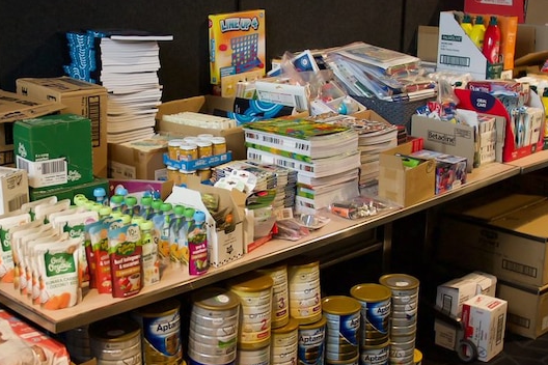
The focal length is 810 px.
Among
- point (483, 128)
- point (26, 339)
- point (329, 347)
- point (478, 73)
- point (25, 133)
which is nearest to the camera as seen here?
point (26, 339)

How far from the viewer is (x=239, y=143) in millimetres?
2924

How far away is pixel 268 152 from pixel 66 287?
1.01m

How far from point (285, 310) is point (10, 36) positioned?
4.38 ft

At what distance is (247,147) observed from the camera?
2909 mm

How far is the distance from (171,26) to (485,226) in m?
1.70

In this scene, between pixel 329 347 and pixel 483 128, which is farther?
pixel 483 128

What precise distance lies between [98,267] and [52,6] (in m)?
1.20

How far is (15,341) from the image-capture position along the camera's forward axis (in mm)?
1917

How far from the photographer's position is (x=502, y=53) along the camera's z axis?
3963mm

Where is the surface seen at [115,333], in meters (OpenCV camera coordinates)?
(-0.43, 0.41, 2.24)

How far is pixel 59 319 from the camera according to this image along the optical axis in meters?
1.97

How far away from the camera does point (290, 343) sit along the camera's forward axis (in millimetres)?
2609

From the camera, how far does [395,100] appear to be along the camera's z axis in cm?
333

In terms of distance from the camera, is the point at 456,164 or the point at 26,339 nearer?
the point at 26,339

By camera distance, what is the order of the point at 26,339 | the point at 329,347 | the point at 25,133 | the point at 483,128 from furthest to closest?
the point at 483,128
the point at 329,347
the point at 25,133
the point at 26,339

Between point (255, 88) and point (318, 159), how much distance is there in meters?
0.71

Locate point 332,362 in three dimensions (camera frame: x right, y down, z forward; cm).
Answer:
(20, 61, 280)

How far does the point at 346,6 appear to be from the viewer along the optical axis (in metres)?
4.03

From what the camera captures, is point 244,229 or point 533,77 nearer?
point 244,229

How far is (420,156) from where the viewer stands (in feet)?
9.99

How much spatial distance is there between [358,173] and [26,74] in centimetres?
124

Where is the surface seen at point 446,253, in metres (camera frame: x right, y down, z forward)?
(0.84, 0.35, 3.98)
